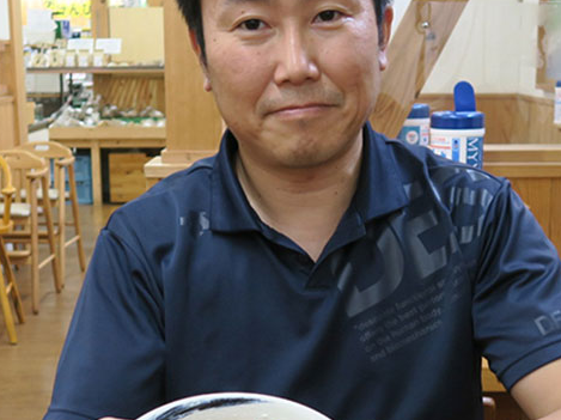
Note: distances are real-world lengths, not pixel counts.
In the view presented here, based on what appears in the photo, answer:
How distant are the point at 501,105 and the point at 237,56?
1.66 meters

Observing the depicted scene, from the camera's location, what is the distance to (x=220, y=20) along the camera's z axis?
1.08 m

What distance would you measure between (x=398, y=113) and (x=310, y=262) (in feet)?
4.73

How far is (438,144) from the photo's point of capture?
88.1 inches

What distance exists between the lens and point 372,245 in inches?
46.2

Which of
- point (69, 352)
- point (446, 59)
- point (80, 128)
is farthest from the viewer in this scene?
point (80, 128)

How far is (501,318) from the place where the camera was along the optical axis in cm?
113

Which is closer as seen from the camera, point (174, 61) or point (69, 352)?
point (69, 352)

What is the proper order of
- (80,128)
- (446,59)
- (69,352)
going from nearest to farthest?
(69,352)
(446,59)
(80,128)

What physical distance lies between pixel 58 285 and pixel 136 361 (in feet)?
15.1

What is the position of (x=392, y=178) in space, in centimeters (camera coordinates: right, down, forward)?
(15, -4, 121)

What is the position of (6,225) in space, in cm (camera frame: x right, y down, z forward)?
(-141, 8, 461)

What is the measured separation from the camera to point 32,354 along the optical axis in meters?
4.32

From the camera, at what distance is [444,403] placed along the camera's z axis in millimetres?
1154

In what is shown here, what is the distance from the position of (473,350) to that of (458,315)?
54 mm

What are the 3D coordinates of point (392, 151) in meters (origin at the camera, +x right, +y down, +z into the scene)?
(0.16, -0.08, 1.27)

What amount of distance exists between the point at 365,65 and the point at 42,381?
3244 millimetres

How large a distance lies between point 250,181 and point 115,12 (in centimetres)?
770

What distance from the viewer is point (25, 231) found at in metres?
5.36

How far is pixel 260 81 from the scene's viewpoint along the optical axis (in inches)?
41.7

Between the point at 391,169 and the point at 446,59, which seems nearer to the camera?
the point at 391,169

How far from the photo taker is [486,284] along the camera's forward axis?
3.82ft
